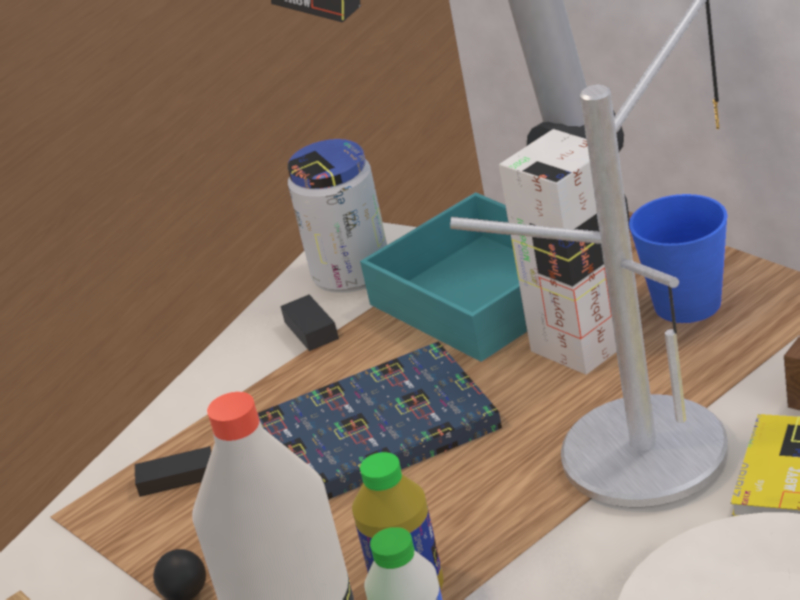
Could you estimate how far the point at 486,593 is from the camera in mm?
1384

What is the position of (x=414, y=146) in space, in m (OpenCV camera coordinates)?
(0.031, -0.325, 3.744)

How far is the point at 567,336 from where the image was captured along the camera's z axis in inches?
62.54

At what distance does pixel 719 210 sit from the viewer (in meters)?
1.620

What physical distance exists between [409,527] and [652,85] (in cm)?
83.2

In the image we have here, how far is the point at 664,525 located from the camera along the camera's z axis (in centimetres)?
141.3

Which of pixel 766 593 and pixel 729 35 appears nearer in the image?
pixel 766 593

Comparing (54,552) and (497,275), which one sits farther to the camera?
(497,275)

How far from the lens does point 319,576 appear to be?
3.763 feet

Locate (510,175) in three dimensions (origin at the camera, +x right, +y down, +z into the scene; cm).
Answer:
(9.6, -10.8, 153.2)

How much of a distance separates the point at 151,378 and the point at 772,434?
74.10 inches

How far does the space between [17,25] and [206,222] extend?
139.2 cm

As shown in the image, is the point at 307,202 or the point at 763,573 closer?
the point at 763,573

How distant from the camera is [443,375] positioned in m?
1.604

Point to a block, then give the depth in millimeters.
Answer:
(171,471), 1564 millimeters

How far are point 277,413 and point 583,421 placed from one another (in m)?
0.281

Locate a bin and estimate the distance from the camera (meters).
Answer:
(454, 278), 1.768 meters

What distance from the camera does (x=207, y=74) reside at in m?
4.246

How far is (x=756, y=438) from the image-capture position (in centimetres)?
146.0
